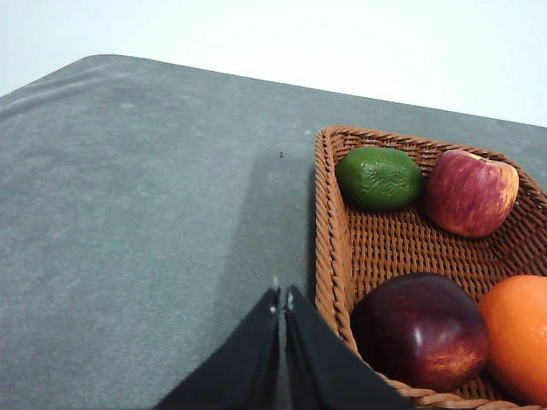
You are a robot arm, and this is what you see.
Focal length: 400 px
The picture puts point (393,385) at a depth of 0.162 metres.
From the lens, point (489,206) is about 0.316 metres away.
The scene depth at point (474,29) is 0.643 metres.
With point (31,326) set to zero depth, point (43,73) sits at 0.523 metres.
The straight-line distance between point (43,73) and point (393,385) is 0.830 metres.
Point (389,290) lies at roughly 0.210 metres from the camera.
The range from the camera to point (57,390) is 0.207 metres.
